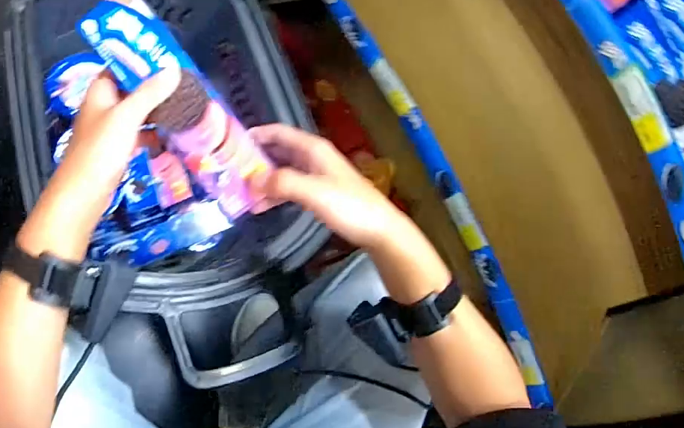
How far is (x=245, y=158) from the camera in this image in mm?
363

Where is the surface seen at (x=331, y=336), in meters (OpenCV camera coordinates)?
(-0.008, 0.143, 0.527)

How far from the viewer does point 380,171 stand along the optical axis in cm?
81.0

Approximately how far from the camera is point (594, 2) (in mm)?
376

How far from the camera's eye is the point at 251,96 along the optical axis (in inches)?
26.23

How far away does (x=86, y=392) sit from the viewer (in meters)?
0.349

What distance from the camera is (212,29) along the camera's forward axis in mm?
657

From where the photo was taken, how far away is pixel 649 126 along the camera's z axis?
384 mm

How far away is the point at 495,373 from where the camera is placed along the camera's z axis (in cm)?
40.7

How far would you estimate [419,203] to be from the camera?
3.551 feet

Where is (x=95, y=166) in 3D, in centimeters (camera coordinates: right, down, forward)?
(-17.1, -3.1, 28.7)

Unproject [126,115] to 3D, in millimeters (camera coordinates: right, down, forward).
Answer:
(-155, -70, 300)
